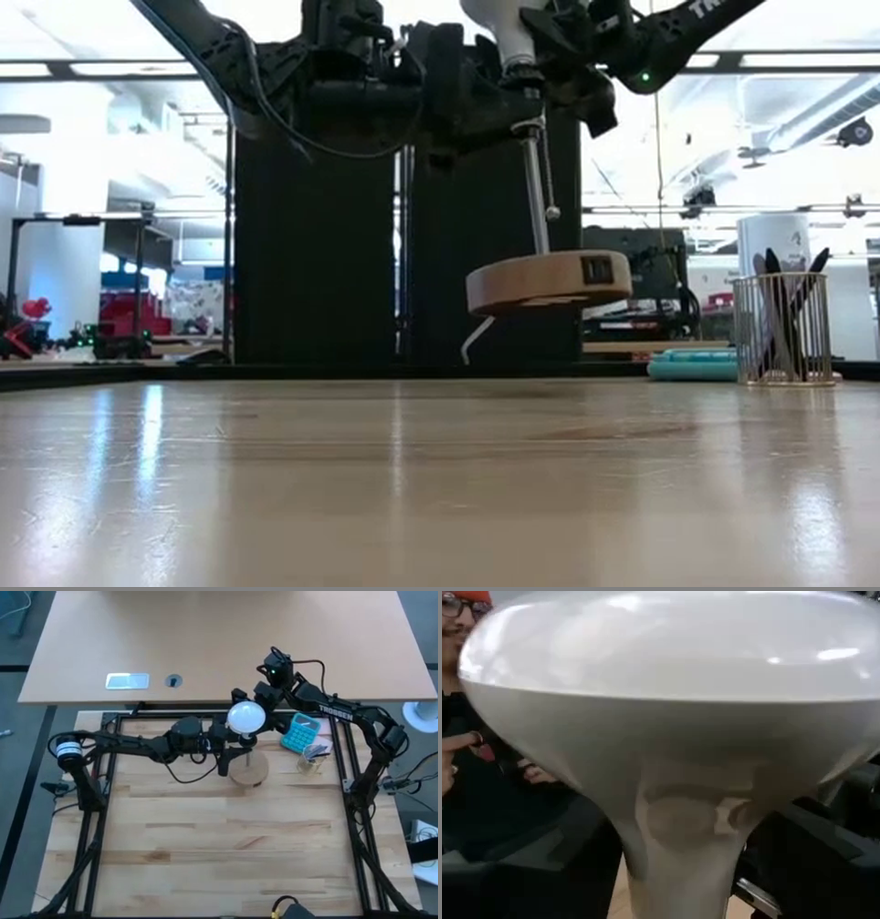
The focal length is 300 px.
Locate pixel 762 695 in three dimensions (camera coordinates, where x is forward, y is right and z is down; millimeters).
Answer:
(44, 15, -9)

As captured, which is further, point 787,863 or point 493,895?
point 787,863

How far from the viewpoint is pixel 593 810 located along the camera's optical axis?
0.09m

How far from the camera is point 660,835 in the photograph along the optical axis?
6.8 cm

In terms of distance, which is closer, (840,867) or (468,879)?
(468,879)

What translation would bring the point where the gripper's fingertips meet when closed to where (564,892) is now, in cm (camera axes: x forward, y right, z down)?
(-5.2, -3.2, 0.8)

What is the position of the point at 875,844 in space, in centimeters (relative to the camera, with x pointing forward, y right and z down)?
(6.4, 4.8, 2.0)

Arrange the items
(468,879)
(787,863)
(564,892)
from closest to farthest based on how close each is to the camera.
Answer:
(468,879)
(564,892)
(787,863)

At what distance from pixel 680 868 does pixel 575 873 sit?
0.03m

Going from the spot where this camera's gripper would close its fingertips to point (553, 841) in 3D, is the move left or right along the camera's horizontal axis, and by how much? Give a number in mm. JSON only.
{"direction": "left", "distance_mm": 38}

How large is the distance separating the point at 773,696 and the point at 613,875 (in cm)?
7.1

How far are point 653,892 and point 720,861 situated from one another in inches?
0.81

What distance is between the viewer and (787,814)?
8.1 centimetres

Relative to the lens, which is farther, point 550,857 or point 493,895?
point 550,857

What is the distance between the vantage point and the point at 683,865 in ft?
0.24

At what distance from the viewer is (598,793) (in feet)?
0.21

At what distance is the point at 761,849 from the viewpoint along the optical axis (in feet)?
0.31

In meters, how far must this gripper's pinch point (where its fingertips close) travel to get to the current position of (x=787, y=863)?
0.04

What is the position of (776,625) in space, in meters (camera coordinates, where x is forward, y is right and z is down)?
(0.046, 0.018, -0.020)

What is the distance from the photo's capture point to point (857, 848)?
62 mm

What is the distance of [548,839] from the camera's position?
2.75 inches

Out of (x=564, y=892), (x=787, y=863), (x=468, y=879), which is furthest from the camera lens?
(x=787, y=863)

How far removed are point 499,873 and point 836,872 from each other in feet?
0.20

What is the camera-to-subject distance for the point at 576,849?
64 mm
